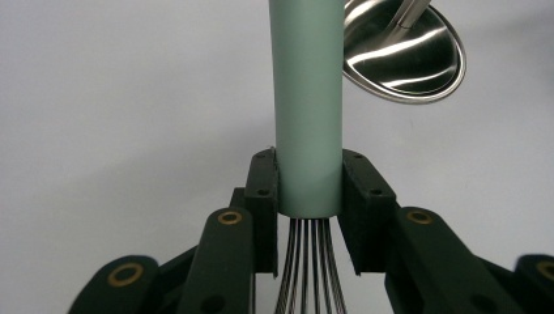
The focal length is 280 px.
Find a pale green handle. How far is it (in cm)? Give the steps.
Pixel: (306, 20)
Endpoints: (276, 109), (340, 109)
Span in the image = 340 − 276 = 64 px
Real span ≈ 2.0 cm
Depth = focal length × real span / span in the image = 280 × 2.0 / 64 = 8.8 cm
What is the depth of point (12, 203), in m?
0.16
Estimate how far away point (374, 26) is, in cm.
25.9
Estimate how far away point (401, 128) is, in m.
0.23
